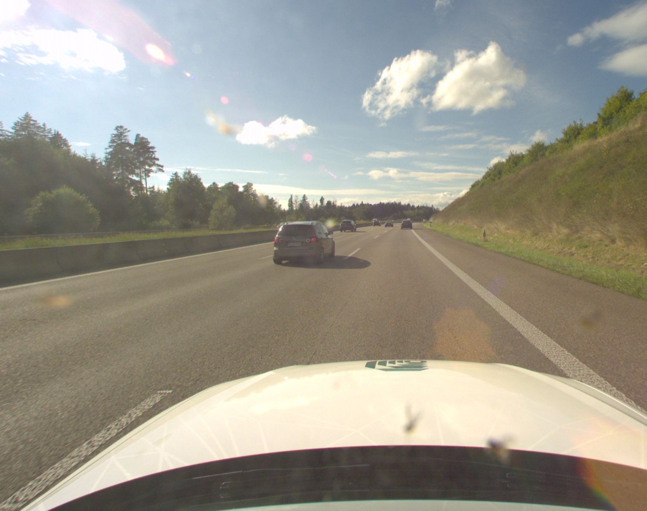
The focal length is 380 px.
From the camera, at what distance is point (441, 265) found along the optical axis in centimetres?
1226

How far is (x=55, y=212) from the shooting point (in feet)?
160

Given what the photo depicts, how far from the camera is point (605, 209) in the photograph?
572 inches

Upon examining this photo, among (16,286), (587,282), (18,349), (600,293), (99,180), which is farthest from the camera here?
(99,180)

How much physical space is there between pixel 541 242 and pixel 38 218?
2079 inches

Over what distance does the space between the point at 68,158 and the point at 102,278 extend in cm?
8067

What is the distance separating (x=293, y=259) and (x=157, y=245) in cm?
885

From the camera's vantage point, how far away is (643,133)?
21814 mm

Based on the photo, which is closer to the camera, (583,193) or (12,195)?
(583,193)

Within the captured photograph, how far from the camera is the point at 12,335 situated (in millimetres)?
6191

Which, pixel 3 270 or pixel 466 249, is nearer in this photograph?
pixel 3 270

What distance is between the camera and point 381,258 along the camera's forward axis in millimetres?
15139

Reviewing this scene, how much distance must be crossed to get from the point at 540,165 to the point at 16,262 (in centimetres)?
4857

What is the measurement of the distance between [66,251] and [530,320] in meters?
14.1

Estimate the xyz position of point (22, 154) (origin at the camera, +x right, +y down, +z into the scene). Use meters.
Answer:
(-43.68, -15.31, 64.12)

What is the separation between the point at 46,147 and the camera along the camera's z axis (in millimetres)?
70148

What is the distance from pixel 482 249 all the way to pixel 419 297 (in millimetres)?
12198

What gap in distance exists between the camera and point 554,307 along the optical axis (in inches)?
234

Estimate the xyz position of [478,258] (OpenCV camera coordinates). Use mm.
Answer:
(6258, 127, 14248)

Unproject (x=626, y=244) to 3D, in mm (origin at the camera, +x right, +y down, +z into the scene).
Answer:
(10977, -326, 11902)

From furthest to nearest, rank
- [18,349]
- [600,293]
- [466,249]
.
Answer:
[466,249]
[600,293]
[18,349]

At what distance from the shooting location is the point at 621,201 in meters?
14.1

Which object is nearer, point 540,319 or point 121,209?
point 540,319
